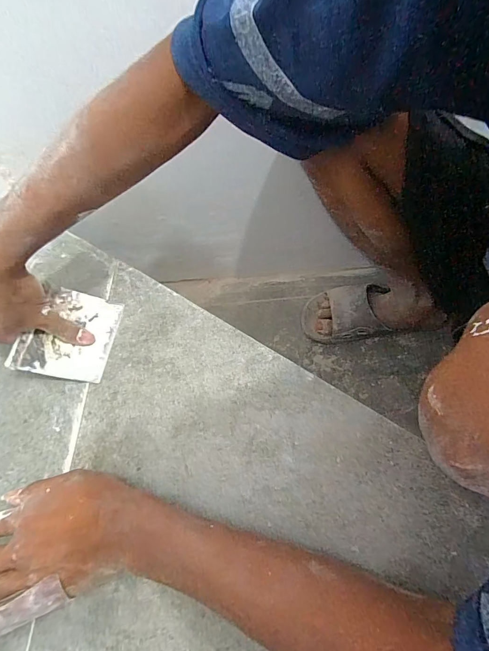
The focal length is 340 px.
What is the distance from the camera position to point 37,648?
28.1cm

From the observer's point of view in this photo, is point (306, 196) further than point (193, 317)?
Yes

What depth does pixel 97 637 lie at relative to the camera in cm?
28.0

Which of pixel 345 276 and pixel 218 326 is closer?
pixel 218 326

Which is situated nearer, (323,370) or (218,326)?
(218,326)

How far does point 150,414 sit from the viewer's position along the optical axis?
0.36 metres

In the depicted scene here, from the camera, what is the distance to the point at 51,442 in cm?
35.4

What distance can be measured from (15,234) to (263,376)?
0.847 feet

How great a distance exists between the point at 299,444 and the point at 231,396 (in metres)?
0.08

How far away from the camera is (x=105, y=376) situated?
0.38 metres

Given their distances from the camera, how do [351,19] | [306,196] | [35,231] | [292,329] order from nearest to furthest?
[351,19]
[35,231]
[306,196]
[292,329]

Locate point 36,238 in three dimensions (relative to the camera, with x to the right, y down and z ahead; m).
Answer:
(-0.180, -0.076, 0.304)

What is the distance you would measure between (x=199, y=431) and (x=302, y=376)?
4.66 inches

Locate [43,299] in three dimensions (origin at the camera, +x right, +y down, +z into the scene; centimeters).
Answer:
(-20.0, -2.6, 35.1)

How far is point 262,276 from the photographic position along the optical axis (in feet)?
2.31

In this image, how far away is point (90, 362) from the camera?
0.38 m

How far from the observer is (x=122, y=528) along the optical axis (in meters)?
0.28

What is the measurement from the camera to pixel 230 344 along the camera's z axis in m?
0.38

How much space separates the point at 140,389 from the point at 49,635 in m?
0.20

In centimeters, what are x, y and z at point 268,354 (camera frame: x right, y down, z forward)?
(2.8, 3.1, 37.3)

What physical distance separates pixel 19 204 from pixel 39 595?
0.30 m

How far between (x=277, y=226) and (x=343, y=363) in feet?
0.88

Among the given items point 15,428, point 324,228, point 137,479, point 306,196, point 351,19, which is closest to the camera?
point 351,19
